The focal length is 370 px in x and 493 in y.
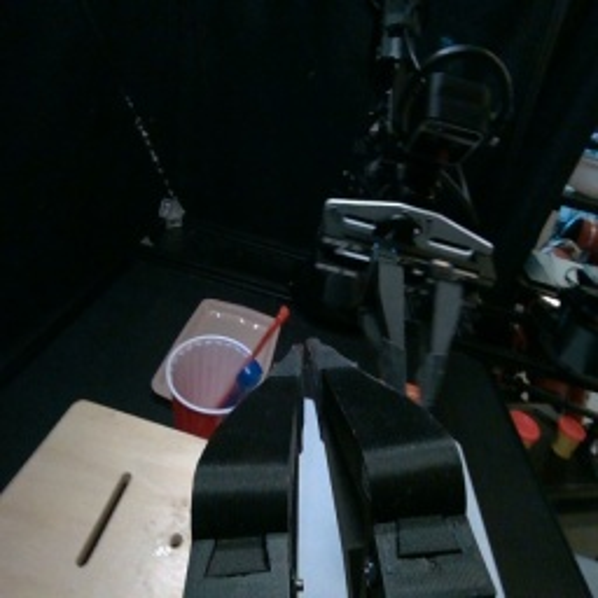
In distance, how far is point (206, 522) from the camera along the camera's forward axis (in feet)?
0.228

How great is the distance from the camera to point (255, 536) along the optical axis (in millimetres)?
70

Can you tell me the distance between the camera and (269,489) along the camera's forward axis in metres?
0.071

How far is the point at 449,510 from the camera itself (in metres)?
0.071

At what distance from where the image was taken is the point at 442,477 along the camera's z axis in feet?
0.234

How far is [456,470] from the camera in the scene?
72 millimetres

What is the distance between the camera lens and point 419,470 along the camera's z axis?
7.2cm

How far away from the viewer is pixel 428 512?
71mm
